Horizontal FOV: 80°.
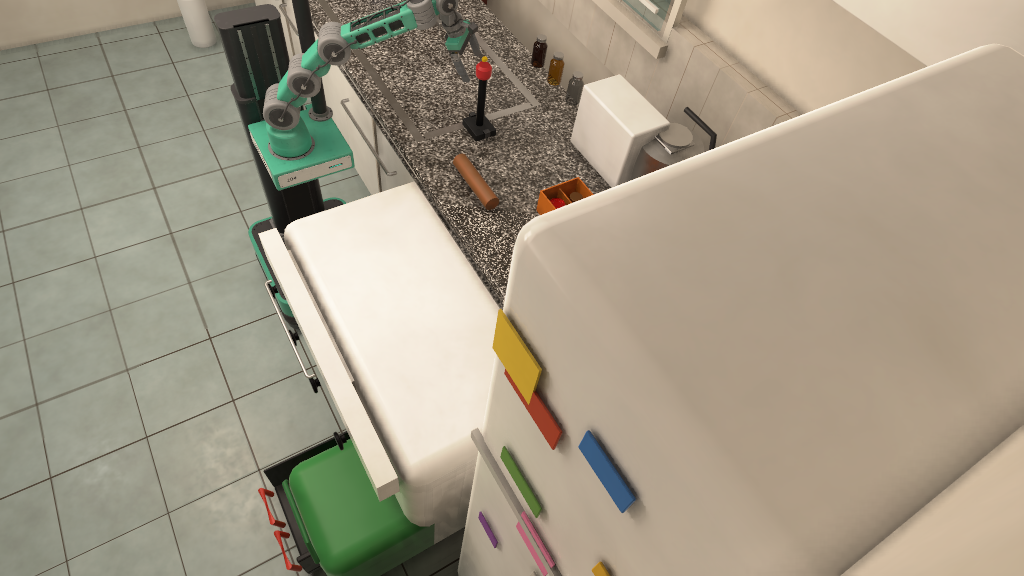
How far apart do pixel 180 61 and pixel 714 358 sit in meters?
4.18

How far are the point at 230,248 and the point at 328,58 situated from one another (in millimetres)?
1491

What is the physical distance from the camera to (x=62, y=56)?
3.71 m

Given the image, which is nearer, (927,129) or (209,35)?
(927,129)

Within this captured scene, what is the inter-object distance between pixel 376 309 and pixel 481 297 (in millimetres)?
334

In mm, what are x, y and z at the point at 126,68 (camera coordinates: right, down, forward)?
(-2338, -1331, 3705)

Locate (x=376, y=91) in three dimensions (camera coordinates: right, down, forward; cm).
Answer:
(-53.8, -78.0, 242.5)

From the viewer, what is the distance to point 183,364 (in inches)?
104.26

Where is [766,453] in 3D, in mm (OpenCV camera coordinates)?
(231, 150, 555)

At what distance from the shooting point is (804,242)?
2.340 feet

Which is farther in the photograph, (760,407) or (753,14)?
(753,14)

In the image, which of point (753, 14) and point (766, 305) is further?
point (753, 14)

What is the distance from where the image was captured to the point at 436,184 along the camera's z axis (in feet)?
7.11

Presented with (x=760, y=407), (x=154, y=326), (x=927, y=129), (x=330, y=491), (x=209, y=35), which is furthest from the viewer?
(x=209, y=35)

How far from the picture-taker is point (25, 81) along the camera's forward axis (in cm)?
354.8

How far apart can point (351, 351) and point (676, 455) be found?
4.617 feet

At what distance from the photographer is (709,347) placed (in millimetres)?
614

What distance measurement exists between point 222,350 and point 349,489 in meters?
1.09

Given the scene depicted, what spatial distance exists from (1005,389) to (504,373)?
1.874 feet

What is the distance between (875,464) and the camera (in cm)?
56.0

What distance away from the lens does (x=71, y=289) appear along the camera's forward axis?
2800 millimetres

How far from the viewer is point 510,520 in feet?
3.98

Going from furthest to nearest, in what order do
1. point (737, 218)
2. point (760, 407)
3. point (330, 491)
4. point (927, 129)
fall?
point (330, 491) > point (927, 129) > point (737, 218) > point (760, 407)
